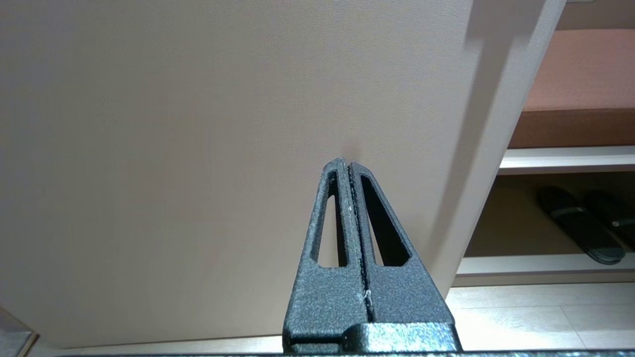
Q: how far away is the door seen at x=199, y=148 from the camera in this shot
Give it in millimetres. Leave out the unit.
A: 437
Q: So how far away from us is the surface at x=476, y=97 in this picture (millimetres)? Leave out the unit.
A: 394
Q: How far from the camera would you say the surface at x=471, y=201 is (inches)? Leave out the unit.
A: 20.1
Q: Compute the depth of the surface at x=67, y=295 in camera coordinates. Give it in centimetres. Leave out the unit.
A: 67.7
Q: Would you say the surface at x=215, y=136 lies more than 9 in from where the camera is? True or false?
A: True
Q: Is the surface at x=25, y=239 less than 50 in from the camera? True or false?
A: True
